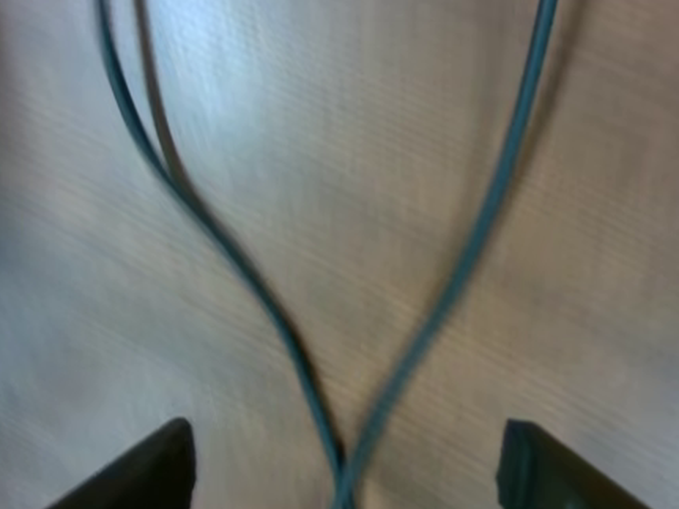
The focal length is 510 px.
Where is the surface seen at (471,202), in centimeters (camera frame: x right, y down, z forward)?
(3.6, -1.4, 13.9)

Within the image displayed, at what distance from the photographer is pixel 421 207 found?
0.14 meters

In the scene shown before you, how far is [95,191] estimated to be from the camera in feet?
0.53

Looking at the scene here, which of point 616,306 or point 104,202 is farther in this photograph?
point 104,202

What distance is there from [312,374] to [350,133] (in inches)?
2.80

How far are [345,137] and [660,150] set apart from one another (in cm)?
8.3

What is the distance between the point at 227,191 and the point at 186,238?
20 millimetres

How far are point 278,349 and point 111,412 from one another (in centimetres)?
6.2

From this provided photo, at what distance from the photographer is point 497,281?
0.14 m

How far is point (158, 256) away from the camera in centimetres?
15.9

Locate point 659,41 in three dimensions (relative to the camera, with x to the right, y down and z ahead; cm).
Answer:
(8.2, -5.4, 12.7)

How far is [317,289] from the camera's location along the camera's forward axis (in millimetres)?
150

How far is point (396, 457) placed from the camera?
15.0cm

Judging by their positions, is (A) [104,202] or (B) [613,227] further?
(A) [104,202]

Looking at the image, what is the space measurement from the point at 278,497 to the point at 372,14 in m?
0.14

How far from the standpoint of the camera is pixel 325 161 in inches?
5.75

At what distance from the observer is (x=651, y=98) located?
12.8 cm

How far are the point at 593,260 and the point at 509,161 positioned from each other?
0.04 m

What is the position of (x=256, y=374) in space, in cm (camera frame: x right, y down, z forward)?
(-2.5, 3.6, 15.6)

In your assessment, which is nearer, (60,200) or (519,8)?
(519,8)

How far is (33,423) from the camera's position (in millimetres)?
173
